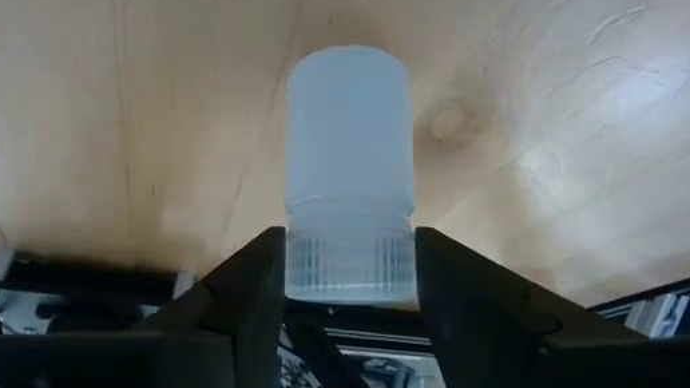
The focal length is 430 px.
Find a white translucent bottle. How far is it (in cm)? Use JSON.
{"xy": [345, 182], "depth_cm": 9.9}
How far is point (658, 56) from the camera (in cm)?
11.6
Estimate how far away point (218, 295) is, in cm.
6.9
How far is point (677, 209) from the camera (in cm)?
18.8
